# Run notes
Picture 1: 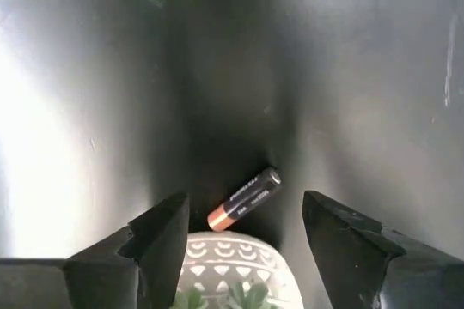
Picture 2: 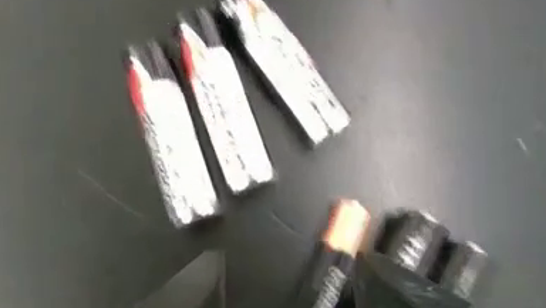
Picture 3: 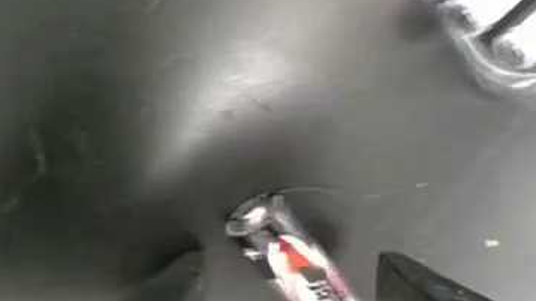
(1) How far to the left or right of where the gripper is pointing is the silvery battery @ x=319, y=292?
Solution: 0.9 centimeters to the right
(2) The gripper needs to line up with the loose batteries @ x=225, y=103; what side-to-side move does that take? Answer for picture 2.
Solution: 1.5 centimeters to the left
